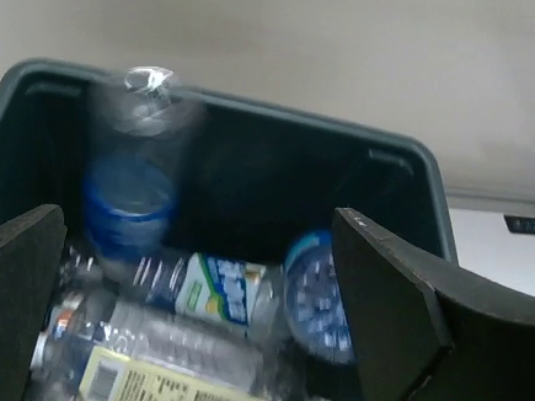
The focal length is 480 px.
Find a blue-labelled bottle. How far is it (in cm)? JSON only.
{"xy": [129, 197], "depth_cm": 38.3}
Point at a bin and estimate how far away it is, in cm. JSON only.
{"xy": [320, 127], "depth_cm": 35.6}
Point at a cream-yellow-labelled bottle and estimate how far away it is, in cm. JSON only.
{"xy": [178, 399], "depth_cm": 34.3}
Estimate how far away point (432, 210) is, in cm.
34.0
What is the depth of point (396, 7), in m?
0.49
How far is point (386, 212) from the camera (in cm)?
39.1
